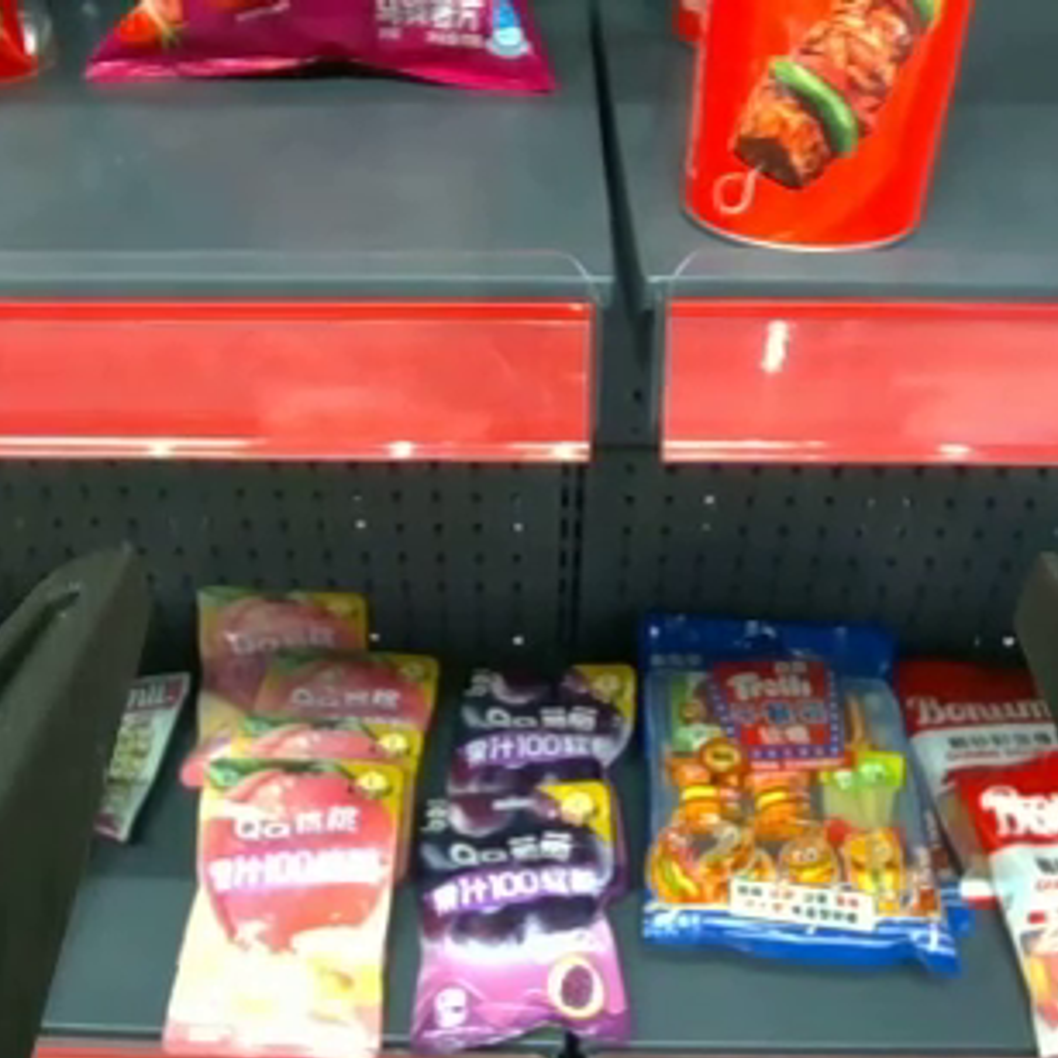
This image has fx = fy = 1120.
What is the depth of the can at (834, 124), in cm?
28.4
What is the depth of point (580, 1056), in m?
0.56
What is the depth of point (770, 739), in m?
0.66
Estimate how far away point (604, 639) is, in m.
0.75
